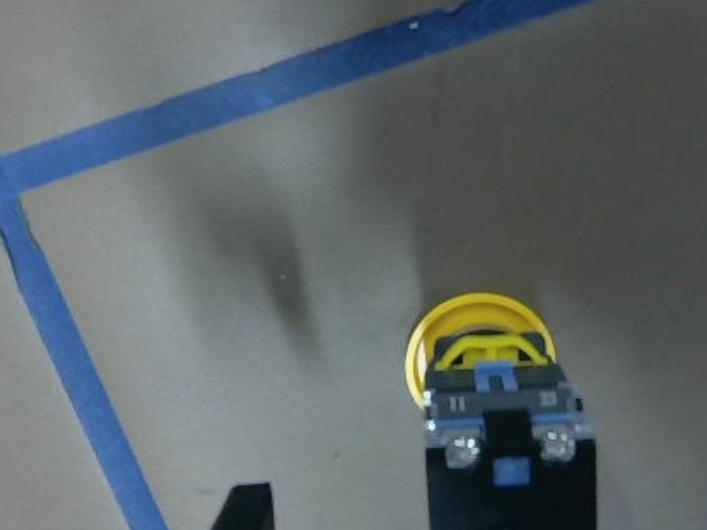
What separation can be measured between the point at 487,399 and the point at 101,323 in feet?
0.366

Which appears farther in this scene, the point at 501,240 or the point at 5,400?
the point at 5,400

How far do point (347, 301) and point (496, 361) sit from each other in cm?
5.5

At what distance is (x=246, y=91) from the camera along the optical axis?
0.638ft

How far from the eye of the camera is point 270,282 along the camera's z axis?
207 mm

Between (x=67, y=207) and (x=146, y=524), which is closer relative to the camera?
(x=67, y=207)

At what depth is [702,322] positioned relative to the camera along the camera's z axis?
0.202 metres

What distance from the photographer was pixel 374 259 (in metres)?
0.203

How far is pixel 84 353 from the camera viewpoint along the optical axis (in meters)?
0.215

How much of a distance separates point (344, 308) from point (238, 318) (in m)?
0.028

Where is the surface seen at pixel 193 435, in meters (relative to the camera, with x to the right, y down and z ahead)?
(-0.042, 0.045, 0.219)

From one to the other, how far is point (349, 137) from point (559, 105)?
0.172 ft

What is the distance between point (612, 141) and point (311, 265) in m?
0.082

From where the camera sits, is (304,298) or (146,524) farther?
(146,524)

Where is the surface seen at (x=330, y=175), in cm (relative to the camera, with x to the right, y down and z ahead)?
(-0.6, -2.2, 19.8)

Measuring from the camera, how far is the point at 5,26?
194mm

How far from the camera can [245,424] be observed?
218mm

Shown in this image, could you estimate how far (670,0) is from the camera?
0.181m

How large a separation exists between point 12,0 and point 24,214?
5.2 centimetres

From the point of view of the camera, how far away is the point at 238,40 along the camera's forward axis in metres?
0.191

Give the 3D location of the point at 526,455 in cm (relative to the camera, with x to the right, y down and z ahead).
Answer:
(3.0, 3.2, 13.5)
